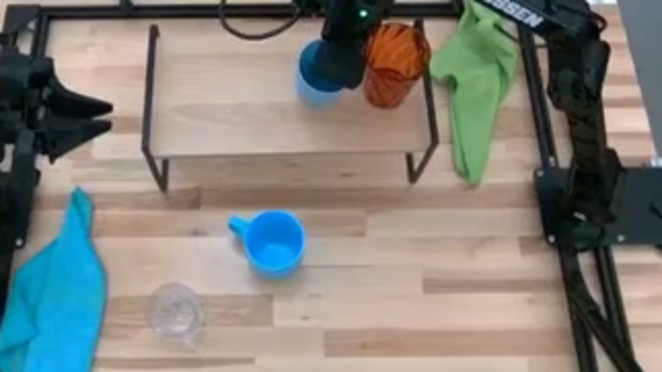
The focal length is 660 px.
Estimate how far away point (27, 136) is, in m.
0.683
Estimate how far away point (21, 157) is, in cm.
67.7
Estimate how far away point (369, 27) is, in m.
0.795
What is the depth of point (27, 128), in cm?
69.5
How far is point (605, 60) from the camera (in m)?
0.725
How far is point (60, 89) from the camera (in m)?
0.775
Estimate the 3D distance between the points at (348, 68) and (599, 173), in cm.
38.7
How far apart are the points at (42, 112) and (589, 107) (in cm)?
62.5
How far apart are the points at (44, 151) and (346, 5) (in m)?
0.382
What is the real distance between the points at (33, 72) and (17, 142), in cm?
14.1
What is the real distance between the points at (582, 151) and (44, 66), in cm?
68.9
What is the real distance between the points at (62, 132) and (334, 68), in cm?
32.0
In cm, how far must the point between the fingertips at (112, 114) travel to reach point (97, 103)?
2.4
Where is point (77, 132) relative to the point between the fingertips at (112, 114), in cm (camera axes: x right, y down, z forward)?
-3.3, 2.1, -2.9
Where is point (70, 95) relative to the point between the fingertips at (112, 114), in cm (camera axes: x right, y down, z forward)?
-5.0, -2.2, 0.3
